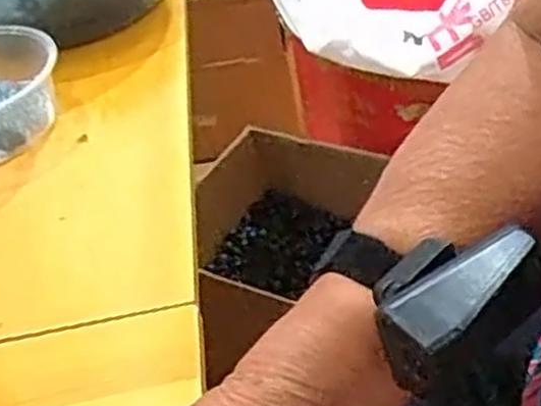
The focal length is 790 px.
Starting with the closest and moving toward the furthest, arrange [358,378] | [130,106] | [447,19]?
[358,378] → [130,106] → [447,19]

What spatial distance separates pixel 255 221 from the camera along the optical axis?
3.398 feet

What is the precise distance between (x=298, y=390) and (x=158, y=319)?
201mm

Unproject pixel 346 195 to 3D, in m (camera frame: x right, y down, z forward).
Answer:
(0.105, -0.010, 1.065)

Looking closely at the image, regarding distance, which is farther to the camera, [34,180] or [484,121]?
[34,180]

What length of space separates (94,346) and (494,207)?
25.8cm

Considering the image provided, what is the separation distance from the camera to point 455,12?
0.800m

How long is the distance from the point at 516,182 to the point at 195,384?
8.43 inches

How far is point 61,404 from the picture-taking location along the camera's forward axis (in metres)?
0.430

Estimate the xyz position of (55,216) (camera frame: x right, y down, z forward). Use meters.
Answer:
(-0.148, 0.010, 0.564)

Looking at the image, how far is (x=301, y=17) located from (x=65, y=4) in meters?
0.305

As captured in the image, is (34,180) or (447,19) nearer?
(34,180)

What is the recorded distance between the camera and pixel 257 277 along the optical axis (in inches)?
40.27

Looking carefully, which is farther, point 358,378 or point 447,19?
point 447,19

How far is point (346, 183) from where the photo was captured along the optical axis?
1064 mm

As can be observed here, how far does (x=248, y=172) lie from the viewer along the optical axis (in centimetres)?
103.3

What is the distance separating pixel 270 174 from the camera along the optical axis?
104.3cm

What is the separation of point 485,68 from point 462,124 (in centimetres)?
2.9

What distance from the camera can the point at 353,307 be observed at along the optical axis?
0.947 ft

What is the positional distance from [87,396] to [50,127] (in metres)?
0.278

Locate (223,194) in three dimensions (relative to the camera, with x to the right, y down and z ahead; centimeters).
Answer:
(-5.9, -1.1, 102.3)

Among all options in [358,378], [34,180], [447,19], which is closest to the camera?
[358,378]

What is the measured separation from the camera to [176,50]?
0.702 metres
